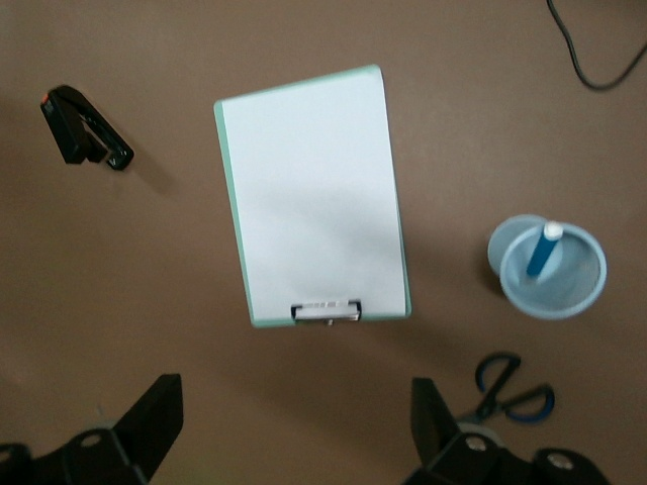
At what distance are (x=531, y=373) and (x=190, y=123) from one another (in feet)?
1.772

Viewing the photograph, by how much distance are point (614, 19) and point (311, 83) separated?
0.324 meters

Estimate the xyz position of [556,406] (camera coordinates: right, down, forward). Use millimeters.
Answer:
(278, 196, 467)

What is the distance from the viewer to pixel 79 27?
547 millimetres

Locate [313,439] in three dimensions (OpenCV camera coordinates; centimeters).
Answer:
(-1.7, 27.8, 55.5)

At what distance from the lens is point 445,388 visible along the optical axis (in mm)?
497

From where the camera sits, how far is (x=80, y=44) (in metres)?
0.551

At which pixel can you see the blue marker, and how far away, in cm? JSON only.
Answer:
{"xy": [543, 252], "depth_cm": 36.1}

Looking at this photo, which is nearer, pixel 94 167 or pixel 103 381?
pixel 94 167

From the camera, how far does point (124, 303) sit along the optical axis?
600 millimetres

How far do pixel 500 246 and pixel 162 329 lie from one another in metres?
0.485

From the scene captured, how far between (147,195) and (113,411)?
367 millimetres

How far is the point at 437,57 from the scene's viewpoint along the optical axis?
1.453 feet

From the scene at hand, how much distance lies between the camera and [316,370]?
1.764 feet

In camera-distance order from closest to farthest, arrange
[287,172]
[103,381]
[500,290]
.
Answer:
1. [500,290]
2. [287,172]
3. [103,381]

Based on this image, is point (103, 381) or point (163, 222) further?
point (103, 381)

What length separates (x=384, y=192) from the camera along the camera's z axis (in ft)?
1.568

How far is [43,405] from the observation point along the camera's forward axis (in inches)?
26.59
